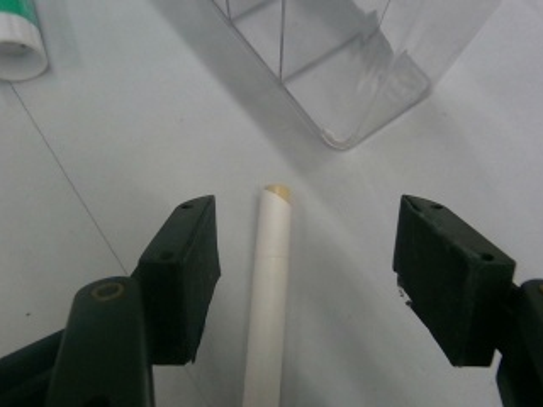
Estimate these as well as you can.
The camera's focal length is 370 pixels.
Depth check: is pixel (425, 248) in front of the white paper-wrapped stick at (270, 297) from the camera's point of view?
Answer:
yes
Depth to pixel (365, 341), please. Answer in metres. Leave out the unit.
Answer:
0.139
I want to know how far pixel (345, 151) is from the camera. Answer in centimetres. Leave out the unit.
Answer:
15.9
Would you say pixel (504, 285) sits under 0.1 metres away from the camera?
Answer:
yes
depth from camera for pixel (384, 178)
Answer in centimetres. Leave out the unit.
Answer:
15.6
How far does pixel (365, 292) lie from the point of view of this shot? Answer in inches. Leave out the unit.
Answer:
5.6
